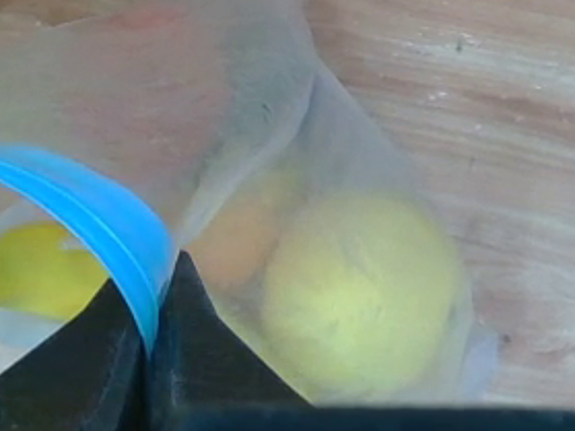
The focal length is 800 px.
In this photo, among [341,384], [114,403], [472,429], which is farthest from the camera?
[341,384]

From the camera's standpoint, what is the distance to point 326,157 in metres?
0.372

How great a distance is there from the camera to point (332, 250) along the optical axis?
0.354m

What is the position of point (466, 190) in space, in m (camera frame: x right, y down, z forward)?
(0.082, -0.012, 0.384)

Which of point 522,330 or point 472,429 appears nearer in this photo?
point 472,429

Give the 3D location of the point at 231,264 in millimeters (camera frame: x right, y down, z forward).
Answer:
(-25, 22, 357)

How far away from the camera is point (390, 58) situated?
0.386 metres

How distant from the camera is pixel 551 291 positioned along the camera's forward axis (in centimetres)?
38.1

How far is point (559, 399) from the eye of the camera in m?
0.380

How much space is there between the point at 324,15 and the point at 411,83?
53mm

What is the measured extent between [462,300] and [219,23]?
170 mm

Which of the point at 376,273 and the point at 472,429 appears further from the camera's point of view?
the point at 376,273

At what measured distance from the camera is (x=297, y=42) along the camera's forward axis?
38.1 cm

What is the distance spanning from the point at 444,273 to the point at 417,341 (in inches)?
1.33

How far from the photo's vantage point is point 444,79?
1.265ft

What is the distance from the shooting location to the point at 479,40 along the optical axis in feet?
1.265

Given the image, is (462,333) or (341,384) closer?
(341,384)

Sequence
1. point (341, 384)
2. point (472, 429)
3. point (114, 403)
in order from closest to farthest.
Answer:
point (472, 429), point (114, 403), point (341, 384)

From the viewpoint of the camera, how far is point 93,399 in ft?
0.264

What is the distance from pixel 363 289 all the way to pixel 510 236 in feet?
0.266

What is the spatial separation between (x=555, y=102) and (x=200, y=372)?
33.1 centimetres

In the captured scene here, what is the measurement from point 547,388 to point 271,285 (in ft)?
0.443

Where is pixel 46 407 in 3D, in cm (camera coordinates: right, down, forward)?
(-2.3, 1.9, 7.7)
